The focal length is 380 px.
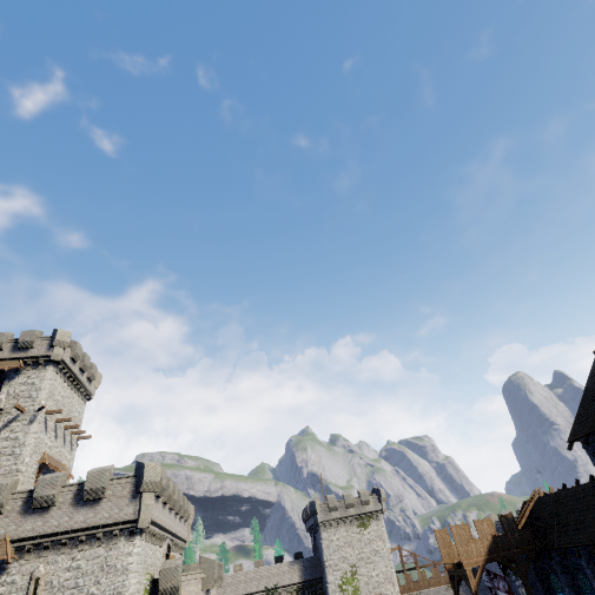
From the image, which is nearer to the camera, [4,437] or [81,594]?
[81,594]

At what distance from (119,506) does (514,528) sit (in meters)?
27.9

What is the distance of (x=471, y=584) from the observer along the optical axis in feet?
81.1

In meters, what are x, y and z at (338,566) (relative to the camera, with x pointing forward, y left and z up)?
(53.26, -6.16, -36.97)

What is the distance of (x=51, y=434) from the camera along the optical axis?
3836 cm

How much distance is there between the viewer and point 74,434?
4238cm

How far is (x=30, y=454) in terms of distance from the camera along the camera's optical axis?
34686 mm

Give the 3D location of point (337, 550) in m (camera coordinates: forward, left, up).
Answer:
(54.27, -6.12, -35.57)

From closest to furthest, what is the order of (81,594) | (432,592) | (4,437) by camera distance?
(81,594) < (4,437) < (432,592)

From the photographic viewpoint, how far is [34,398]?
36989 mm

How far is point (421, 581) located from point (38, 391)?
55.3 m

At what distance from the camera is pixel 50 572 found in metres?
25.6

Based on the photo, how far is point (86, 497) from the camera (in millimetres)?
27349

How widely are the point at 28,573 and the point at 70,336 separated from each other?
2103 cm

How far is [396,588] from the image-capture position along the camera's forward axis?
52.2 metres

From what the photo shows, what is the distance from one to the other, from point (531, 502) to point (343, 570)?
1340 inches

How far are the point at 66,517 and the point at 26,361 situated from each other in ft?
58.6

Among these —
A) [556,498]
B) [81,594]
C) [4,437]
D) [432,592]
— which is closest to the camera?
[81,594]

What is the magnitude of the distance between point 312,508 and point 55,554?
3820cm

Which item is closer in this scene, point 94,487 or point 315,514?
point 94,487

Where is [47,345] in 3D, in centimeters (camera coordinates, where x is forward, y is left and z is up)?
(3957, 2417, -460)

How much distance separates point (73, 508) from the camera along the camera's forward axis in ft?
89.4

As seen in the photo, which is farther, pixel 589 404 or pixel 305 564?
pixel 305 564
